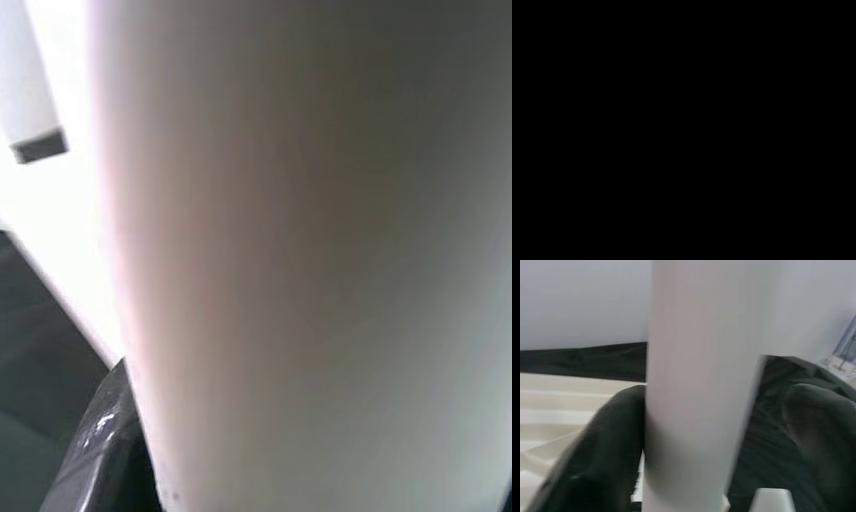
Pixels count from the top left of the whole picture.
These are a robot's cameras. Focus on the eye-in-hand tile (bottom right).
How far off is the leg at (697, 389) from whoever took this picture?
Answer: about 69 mm
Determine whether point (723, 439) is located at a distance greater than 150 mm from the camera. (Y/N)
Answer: N
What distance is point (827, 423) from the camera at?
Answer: about 69 mm
